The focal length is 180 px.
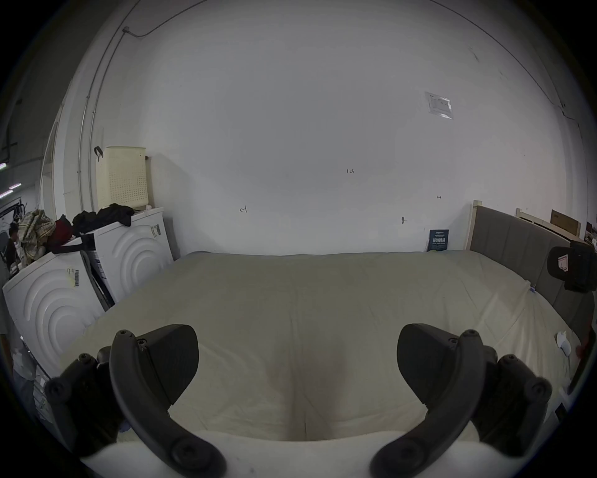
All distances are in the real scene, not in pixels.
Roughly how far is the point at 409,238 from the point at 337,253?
47.5cm

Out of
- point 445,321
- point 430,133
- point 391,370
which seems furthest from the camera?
point 430,133

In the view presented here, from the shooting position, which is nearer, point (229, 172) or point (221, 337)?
point (221, 337)

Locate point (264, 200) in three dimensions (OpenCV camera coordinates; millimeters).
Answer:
(-202, -232, 1007)

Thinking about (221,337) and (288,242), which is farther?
(288,242)

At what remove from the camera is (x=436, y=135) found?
753mm

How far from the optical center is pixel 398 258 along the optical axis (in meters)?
0.866

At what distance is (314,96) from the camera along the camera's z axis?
0.782 meters

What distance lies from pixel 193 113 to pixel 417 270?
1639 millimetres

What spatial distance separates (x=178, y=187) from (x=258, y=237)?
2.316ft

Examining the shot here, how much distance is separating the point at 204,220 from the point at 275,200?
20.77 inches

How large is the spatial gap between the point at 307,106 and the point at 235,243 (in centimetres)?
95.1

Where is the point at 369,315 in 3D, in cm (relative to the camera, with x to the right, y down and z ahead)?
(22.1, 23.6, 49.4)

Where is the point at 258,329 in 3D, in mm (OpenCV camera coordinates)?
(-116, 260, 466)

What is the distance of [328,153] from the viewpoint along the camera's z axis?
2.917ft

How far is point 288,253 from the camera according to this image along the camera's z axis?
108.7 cm

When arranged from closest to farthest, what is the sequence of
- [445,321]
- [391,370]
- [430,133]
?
[391,370] < [445,321] < [430,133]

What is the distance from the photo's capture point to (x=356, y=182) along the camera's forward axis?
92.0 cm

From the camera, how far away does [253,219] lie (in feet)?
3.443

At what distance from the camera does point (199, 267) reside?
0.854 metres

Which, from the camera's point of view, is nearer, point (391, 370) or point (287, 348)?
point (391, 370)

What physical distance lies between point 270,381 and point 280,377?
0.026 m

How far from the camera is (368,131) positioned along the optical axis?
0.820 metres
